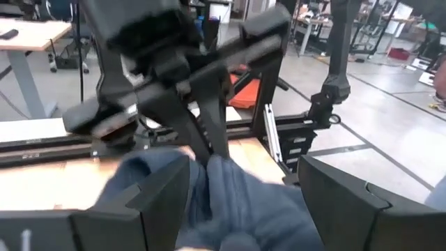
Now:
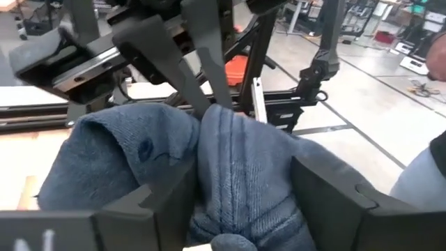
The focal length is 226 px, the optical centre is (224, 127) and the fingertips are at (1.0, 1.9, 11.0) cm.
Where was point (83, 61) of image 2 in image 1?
[112, 113]
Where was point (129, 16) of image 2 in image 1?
[150, 84]
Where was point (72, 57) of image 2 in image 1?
[106, 113]
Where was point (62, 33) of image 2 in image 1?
[100, 101]
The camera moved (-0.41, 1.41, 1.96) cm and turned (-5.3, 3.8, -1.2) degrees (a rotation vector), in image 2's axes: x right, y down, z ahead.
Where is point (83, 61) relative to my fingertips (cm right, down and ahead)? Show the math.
In image 1: (112, 113)
Lens distortion: small
Without the rotation = (112, 113) rotated by (5.3, -3.8, 1.2) degrees = (92, 88)
Shift in y = 88 - 61 = 27 px
Pixels from centre = 88 - 127 = -39 px
Depth = (focal length × move down - pixels from centre × move ahead) / shift = (226 × 1.41 - (-39) × 1.96) / 27 = (318.66 - (-76.44)) / 27 = 395.1 / 27 = 14.6 cm
Right of the camera = (x - centre x) × depth / focal length = (83 - 224) × 14.6 / 226 = -9.1 cm
Down from the camera = (y - centre y) × depth / focal length = (61 - 127) × 14.6 / 226 = -4.3 cm
Offset = (right, down, depth) - fingertips = (-9.1, -4.3, 14.6) - (1.0, 1.9, 11.0) = (-10.1, -6.2, 3.6) cm
If I closed now, would that point be between the fingertips? no
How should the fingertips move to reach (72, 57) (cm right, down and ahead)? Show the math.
In image 1: (106, 113)
Lens distortion: small
Without the rotation = (106, 113) rotated by (5.3, -3.8, 1.2) degrees = (85, 88)
Shift in y = 88 - 57 = 31 px
Pixels from centre = 88 - 127 = -39 px
Depth = (focal length × move down - pixels from centre × move ahead) / shift = (226 × 1.41 - (-39) × 1.96) / 31 = (318.66 - (-76.44)) / 31 = 395.1 / 31 = 12.7 cm
Right of the camera ≈ -8.7 cm
Down from the camera ≈ -4.0 cm
Offset = (right, down, depth) - fingertips = (-8.7, -4.0, 12.7) - (1.0, 1.9, 11.0) = (-9.7, -5.9, 1.7) cm
If I closed now, would that point be between the fingertips? no
